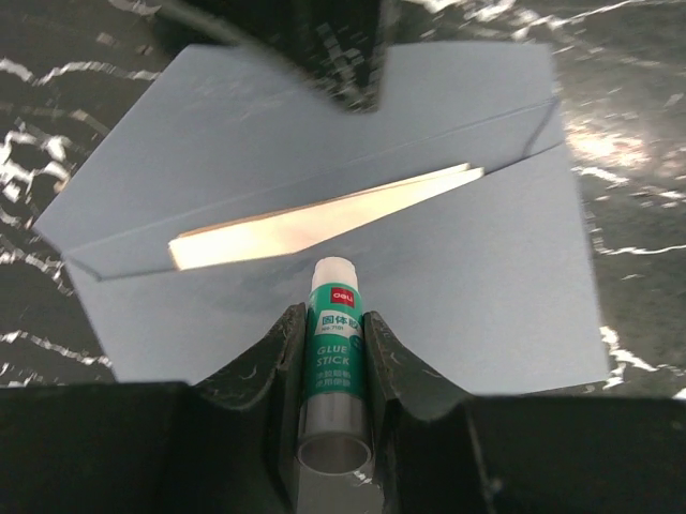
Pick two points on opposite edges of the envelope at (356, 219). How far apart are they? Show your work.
Real size ~ 23.5 cm
Edge pixels: (35, 225), (581, 216)
Size in pixels = sqrt((581 - 35)**2 + (225 - 216)**2) = 546 px
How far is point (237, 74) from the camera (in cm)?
16.0
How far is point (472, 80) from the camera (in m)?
0.145
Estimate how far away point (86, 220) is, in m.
0.188
